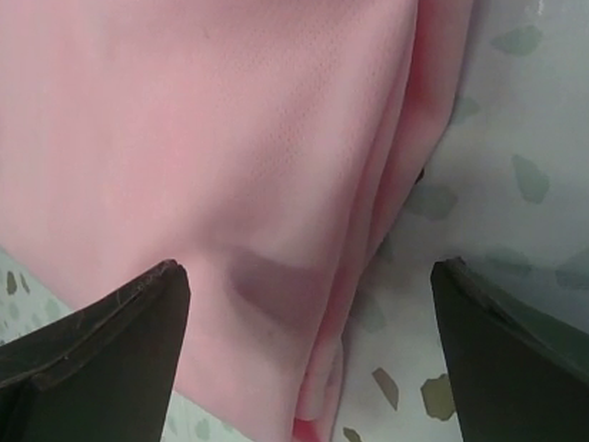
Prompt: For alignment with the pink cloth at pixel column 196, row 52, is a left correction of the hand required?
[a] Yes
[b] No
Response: a

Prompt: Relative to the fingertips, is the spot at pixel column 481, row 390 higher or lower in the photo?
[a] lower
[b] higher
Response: a

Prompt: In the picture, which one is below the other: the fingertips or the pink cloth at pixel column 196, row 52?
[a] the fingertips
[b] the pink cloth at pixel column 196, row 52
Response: a

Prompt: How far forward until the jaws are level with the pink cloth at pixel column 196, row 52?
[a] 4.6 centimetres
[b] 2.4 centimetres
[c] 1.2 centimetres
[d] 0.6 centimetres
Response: a

